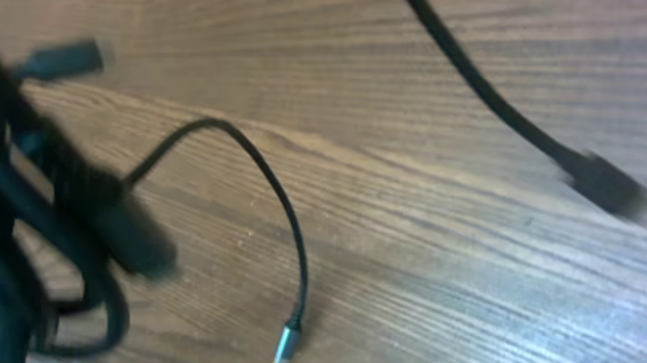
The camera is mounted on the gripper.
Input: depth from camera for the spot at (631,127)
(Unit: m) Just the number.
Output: 0.323
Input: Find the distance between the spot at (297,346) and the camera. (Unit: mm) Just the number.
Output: 339
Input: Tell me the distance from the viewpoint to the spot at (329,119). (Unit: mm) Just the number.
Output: 392
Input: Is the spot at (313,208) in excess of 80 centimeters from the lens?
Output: No
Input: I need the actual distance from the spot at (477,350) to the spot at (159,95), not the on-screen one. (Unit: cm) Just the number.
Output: 33.2
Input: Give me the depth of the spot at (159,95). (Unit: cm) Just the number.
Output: 46.2
